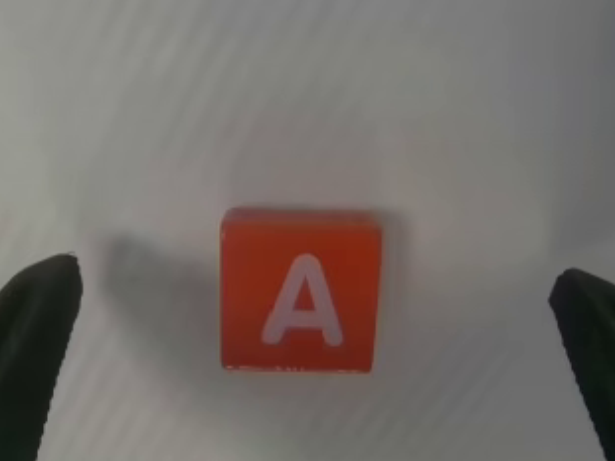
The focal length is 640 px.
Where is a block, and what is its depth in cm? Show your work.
Location: (303, 289)
Edge pixels: (220, 289), (378, 289)
Apparent size = 378 - 220 = 158 px
Actual size ≈ 3.0 cm
Distance = focal length · actual size / apparent size = 640 · 3.0 / 158 = 12.2 cm
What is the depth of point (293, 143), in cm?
12.8
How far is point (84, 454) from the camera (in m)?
0.152
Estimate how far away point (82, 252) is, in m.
0.136
